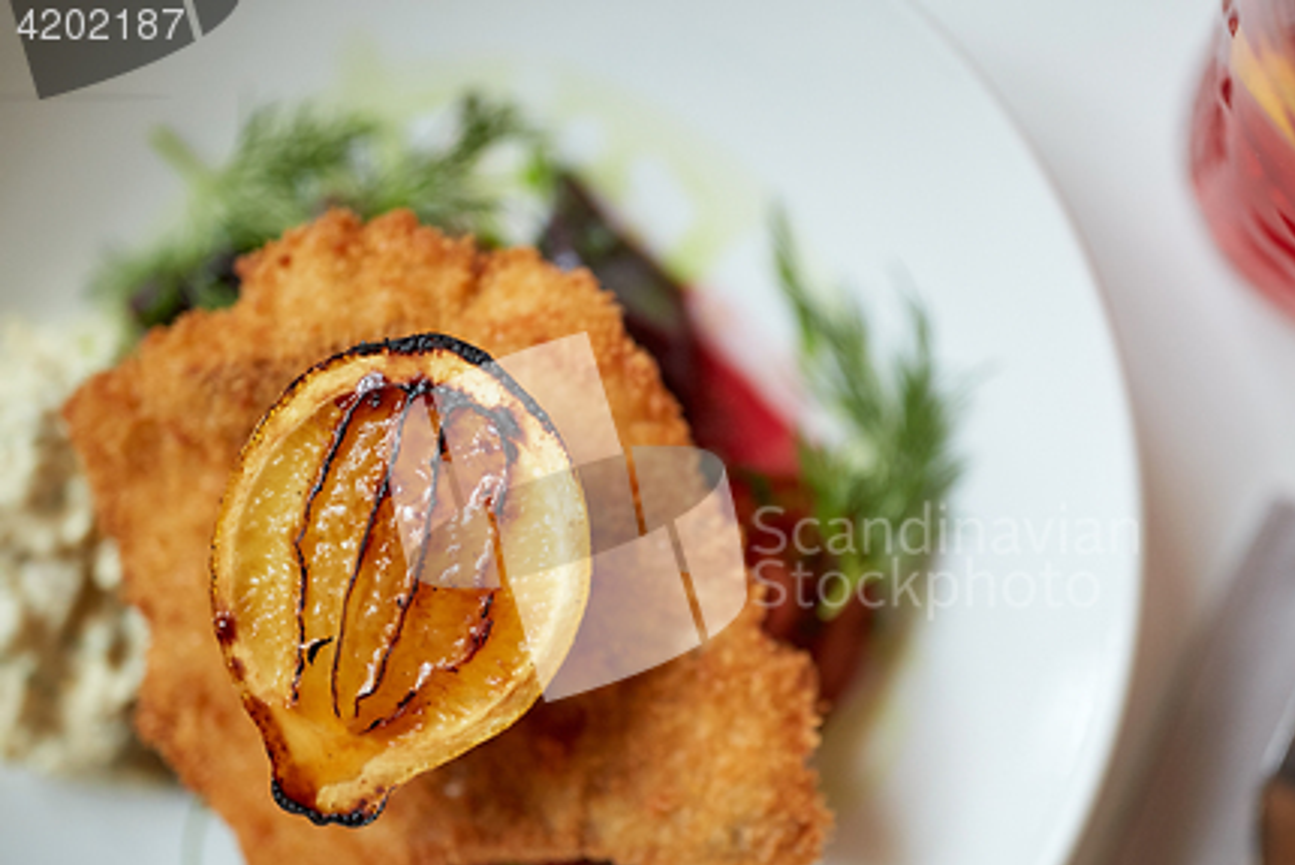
Planning a pinch grasp on the roasted lemon slice at 399,571: how wide is it, in cm? Answer in JSON.
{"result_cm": 5.2}
How far from the camera would you say the breaded fish fillet at 549,767 is, in cm? Answer in JSON.
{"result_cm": 26.3}
how far apart the roasted lemon slice at 399,571 and the breaded fish fillet at 549,767
Report lengths in cm. Answer in JSON.
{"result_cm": 7.0}
